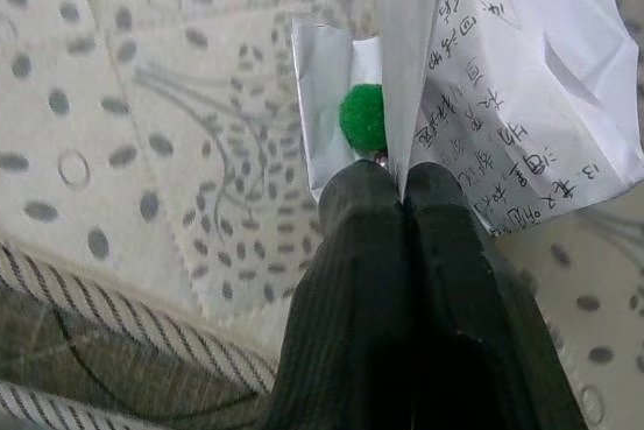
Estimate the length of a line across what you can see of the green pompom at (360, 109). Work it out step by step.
Physical size ≈ 1.7 cm
Edge pixels: (359, 85), (364, 150)
Size in pixels = √((364 - 359)² + (150 - 85)²) = 65 px
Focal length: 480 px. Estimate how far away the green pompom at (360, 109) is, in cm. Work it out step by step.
Depth = focal length × physical size / size in pixels = 480 × 1.7 / 65 = 12.6 cm
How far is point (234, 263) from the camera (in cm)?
14.1
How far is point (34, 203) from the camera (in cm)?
13.7
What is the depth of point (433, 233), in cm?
6.8
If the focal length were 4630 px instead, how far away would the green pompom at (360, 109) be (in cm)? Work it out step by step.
Depth = focal length × physical size / size in pixels = 4630 × 1.7 / 65 = 121.1 cm
